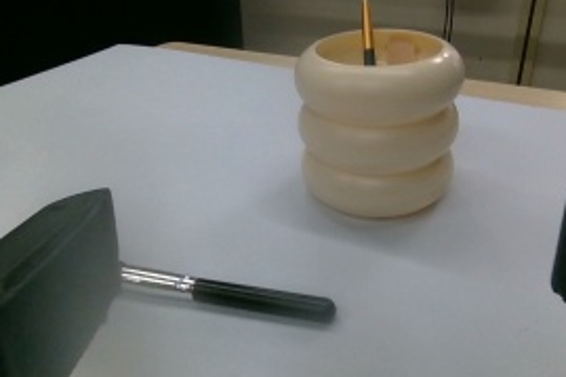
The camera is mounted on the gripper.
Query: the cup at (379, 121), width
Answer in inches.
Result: 3.7 inches
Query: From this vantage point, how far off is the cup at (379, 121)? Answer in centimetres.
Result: 25.2 centimetres
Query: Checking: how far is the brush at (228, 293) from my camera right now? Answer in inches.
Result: 9.2 inches
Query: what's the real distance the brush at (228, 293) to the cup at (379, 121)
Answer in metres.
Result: 0.122 metres
